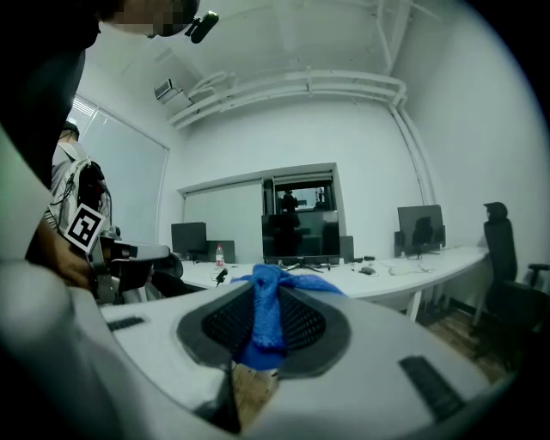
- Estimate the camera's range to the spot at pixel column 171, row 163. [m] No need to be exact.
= 1.60
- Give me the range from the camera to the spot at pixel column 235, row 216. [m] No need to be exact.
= 1.59
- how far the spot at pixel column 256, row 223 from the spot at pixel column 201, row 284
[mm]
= 918
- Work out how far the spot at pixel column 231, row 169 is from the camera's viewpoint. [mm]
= 1511
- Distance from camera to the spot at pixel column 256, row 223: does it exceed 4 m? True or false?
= false
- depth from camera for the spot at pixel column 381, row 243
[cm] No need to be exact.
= 104
